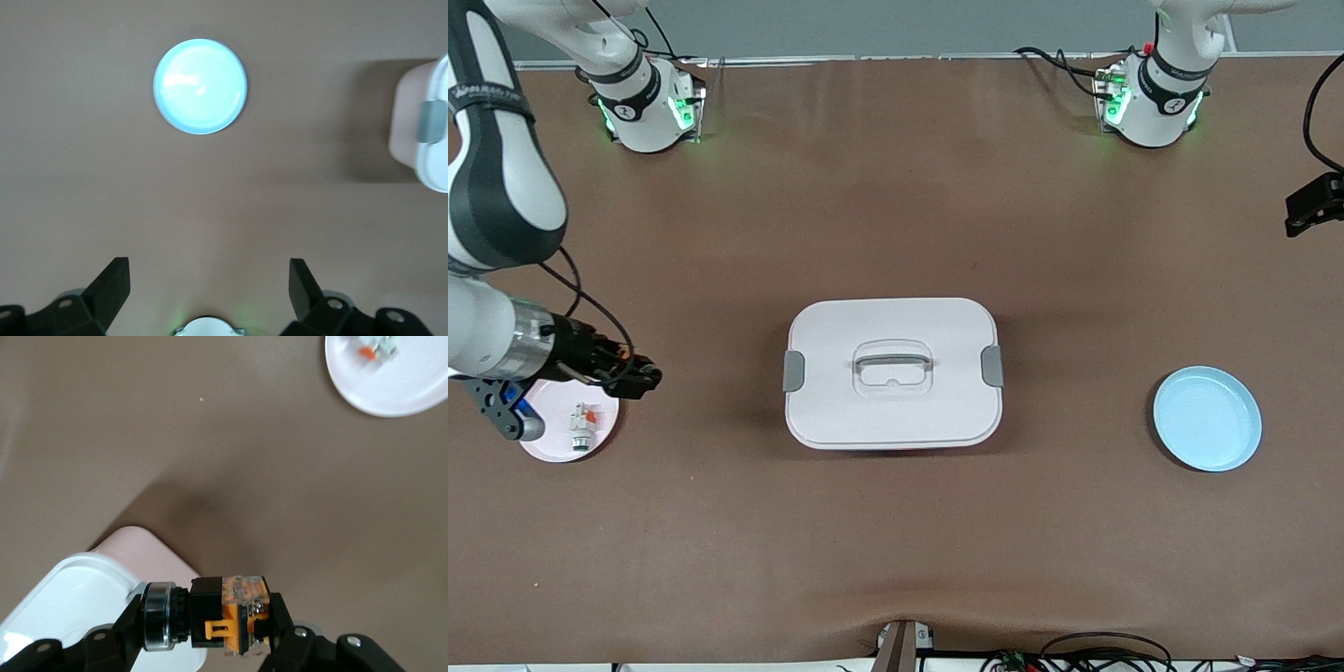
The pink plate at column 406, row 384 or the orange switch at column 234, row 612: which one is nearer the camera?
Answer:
the orange switch
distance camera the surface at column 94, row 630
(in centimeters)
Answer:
11.2 cm
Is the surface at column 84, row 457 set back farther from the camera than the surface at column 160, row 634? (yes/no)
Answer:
yes
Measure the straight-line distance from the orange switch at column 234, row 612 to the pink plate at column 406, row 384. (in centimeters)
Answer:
36.9 cm
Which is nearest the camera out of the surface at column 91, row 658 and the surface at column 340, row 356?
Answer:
the surface at column 91, row 658
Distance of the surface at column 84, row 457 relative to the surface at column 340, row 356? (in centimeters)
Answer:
39.8 cm
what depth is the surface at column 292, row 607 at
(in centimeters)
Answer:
50.3 cm
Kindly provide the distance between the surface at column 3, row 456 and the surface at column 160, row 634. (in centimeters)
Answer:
48.6 cm
